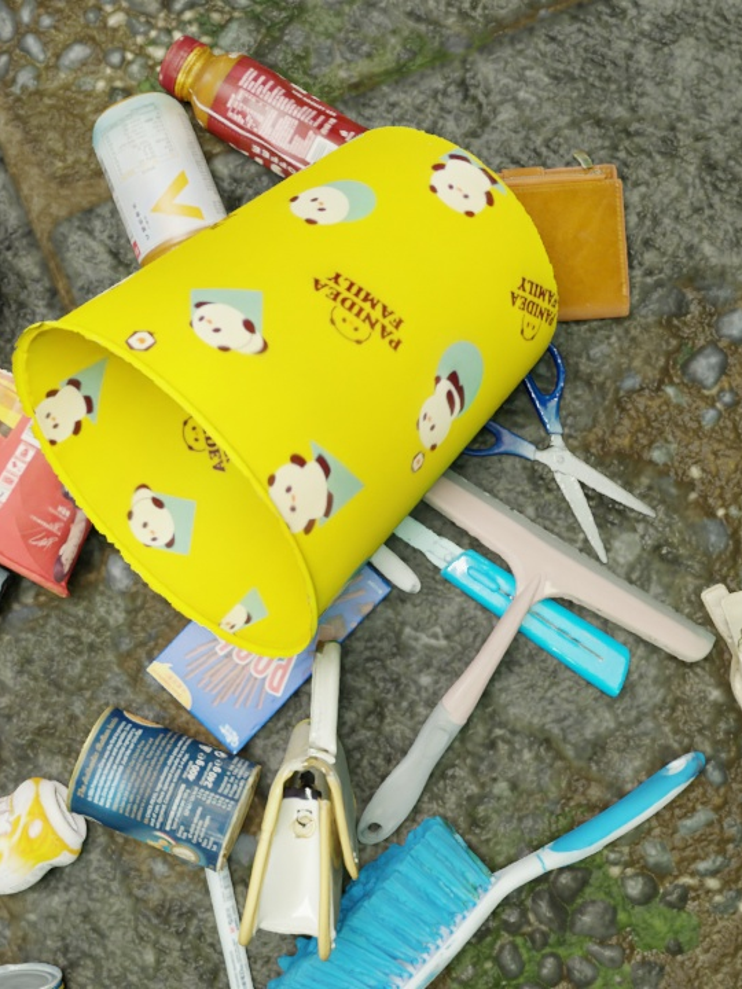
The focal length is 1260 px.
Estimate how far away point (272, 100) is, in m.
0.831
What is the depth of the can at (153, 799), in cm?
83.3
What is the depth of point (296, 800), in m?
0.757
